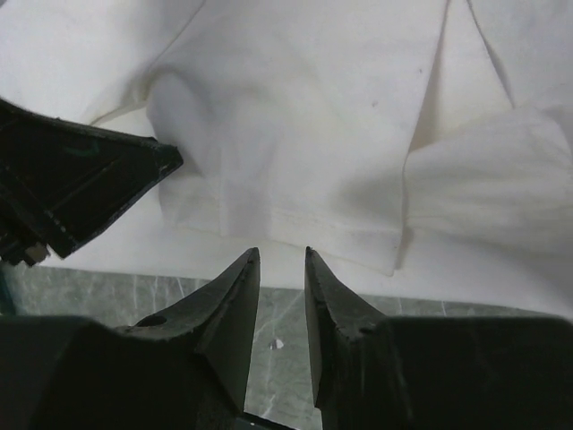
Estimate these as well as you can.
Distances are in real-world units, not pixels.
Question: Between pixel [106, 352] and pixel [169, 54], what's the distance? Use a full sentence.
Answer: Measured point to point, pixel [106, 352] and pixel [169, 54] are 0.234 m apart.

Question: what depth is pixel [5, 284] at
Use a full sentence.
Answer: Relative to the camera, pixel [5, 284] sits at a depth of 0.534 m.

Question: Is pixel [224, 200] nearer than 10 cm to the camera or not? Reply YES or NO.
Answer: NO

